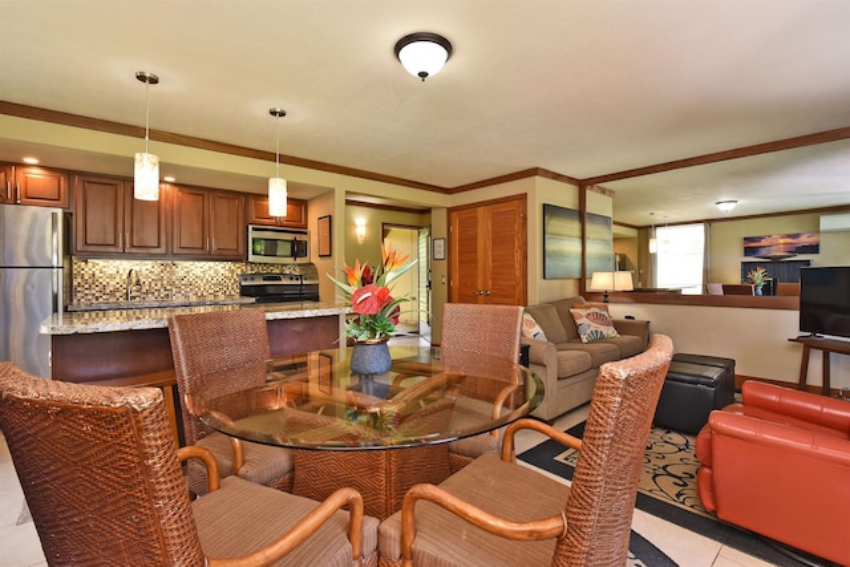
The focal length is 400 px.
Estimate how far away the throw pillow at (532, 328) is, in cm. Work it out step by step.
Endpoints: (525, 312), (545, 341)
Real size: about 31.5 cm
Size in pixels = sqrt((545 - 525)^2 + (341 - 312)^2) = 35 px
Distance = focal length * real size / size in pixels = 400 * 31.5 / 35 = 360.0 cm
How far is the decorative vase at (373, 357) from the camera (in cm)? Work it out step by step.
Endpoints: (350, 359), (391, 359)
Real size: about 17.9 cm
Size in pixels = 391 - 350 = 41 px
Distance = focal length * real size / size in pixels = 400 * 17.9 / 41 = 174.6 cm
